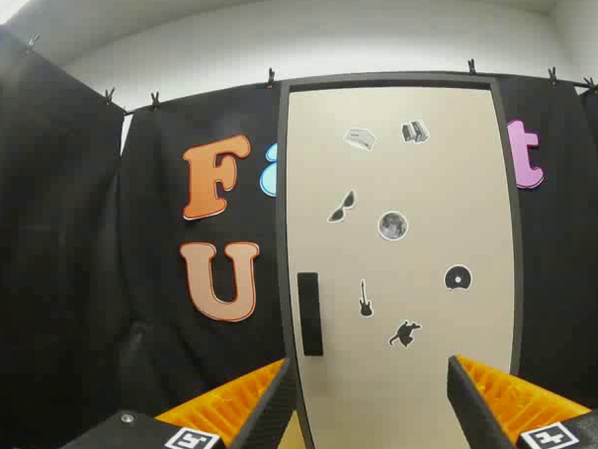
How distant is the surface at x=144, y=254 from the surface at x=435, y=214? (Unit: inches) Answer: approx. 39.7 inches
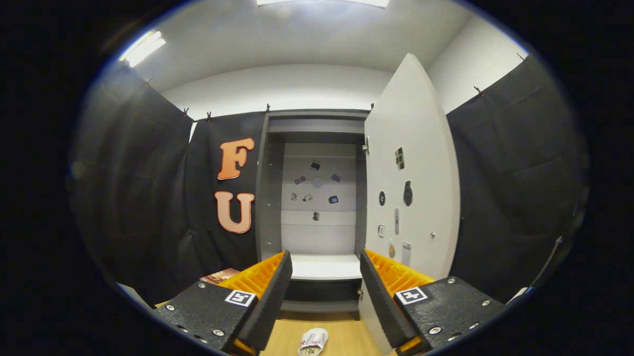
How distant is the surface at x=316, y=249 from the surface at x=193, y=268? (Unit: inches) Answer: approx. 35.6 inches
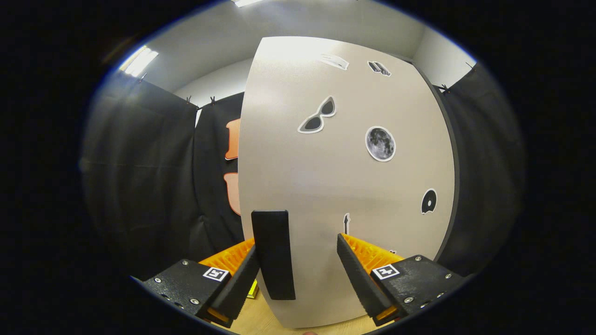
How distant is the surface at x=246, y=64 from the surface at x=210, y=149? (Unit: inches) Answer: approx. 59.5 inches
